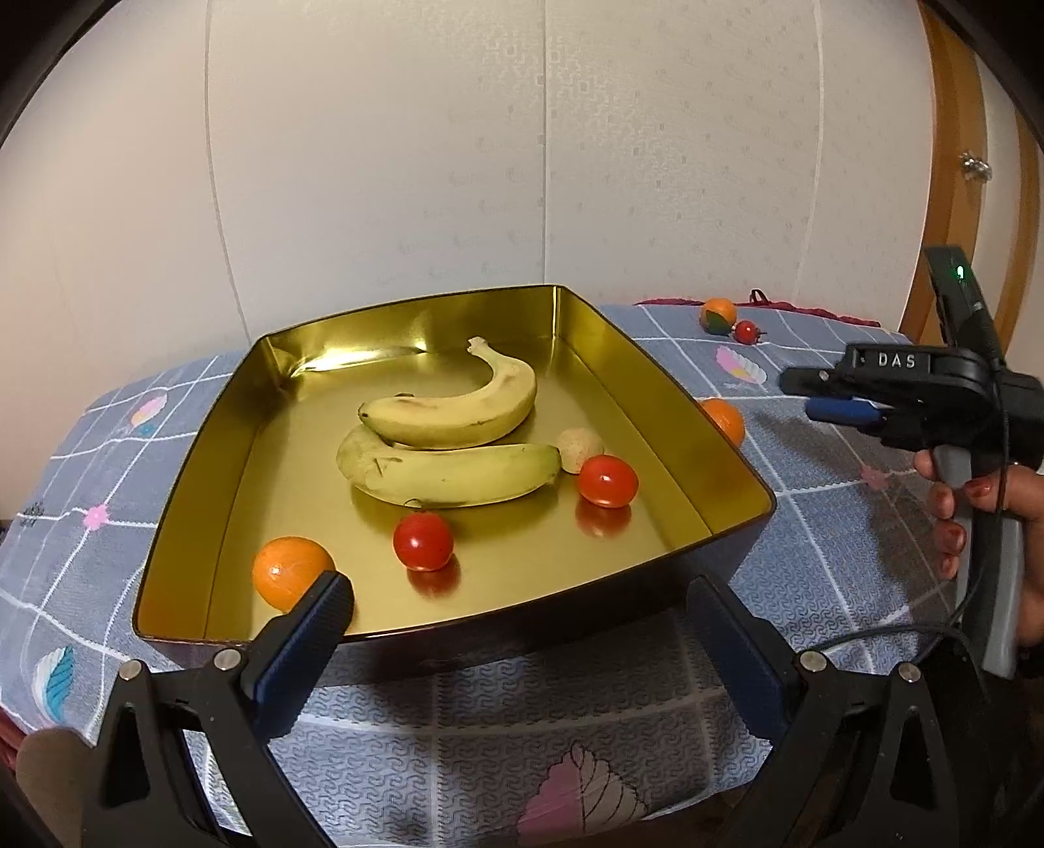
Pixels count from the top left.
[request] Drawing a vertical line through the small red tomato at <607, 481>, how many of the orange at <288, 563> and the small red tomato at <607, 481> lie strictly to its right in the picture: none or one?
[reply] none
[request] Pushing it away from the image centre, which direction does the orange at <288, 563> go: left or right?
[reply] left
